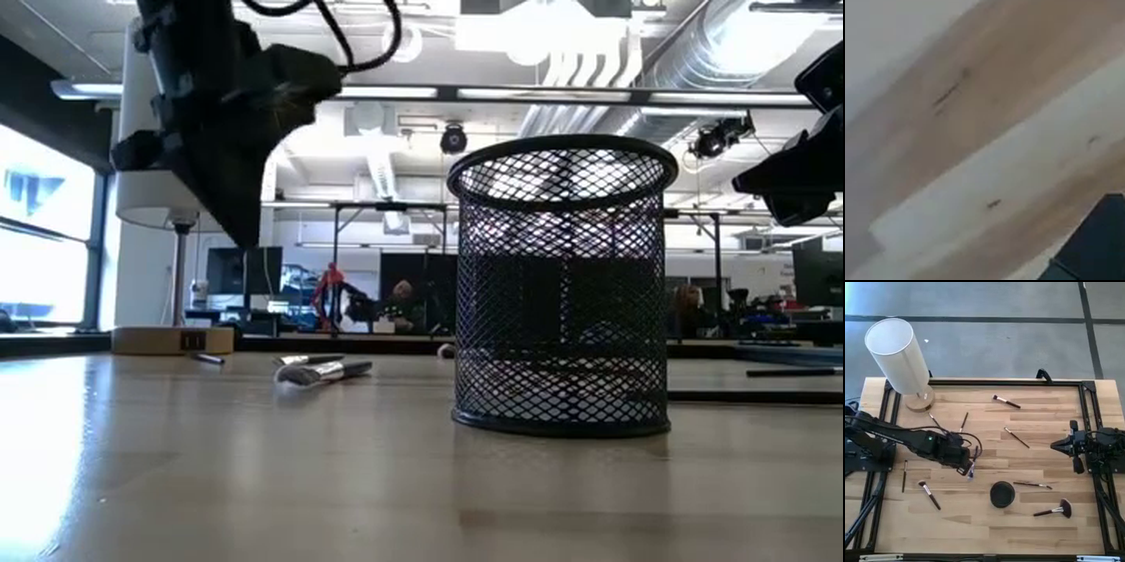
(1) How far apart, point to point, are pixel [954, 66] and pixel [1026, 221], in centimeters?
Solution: around 6.0 centimeters
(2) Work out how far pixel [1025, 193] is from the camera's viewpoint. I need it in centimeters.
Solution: around 19.0 centimeters
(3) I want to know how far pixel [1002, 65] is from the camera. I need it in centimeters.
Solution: around 18.7 centimeters
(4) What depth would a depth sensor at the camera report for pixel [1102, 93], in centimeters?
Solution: around 18.6 centimeters
